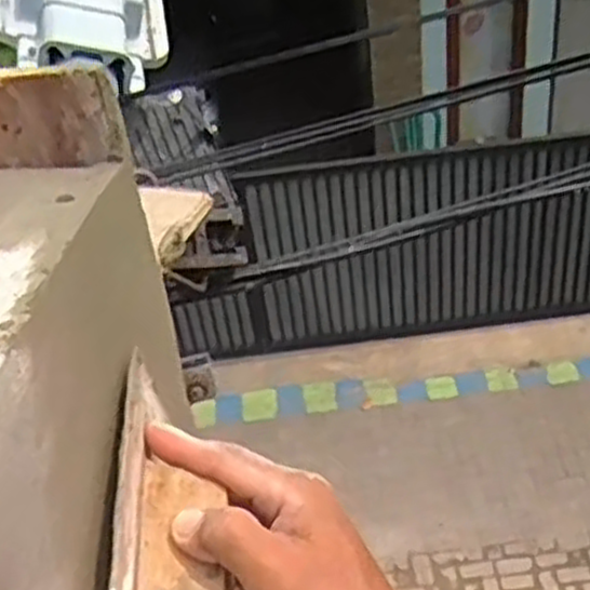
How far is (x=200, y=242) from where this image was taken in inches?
22.82

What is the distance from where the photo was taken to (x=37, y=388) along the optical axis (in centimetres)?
30.6

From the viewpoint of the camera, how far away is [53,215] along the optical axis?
0.355m

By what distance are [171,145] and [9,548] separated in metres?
0.624

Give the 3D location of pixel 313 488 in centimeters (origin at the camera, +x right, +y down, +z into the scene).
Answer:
(0.8, 8.4, 36.5)

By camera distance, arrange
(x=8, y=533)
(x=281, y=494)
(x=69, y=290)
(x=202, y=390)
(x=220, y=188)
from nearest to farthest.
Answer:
(x=8, y=533)
(x=69, y=290)
(x=281, y=494)
(x=202, y=390)
(x=220, y=188)

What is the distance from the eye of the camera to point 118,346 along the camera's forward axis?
15.17 inches

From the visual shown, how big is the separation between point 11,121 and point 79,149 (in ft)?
0.096

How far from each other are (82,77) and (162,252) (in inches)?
4.50

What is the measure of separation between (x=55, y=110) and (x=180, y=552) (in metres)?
0.195

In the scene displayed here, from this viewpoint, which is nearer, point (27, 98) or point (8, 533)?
point (8, 533)

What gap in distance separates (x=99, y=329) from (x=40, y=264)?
1.85 inches

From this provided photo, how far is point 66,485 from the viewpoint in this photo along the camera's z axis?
13.26 inches

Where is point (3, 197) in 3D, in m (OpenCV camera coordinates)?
(-0.120, -0.039, 0.371)

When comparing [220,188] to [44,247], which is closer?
[44,247]

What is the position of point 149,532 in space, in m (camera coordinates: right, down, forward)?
(-0.063, 0.103, 0.369)

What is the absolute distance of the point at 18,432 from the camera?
29.2 centimetres

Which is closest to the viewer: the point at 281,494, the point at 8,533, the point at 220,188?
the point at 8,533

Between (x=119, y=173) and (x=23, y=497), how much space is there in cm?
15.4

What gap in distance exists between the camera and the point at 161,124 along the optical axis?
0.858 metres

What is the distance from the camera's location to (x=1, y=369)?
0.922ft

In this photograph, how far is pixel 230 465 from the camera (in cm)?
37.4

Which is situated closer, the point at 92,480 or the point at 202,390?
the point at 92,480
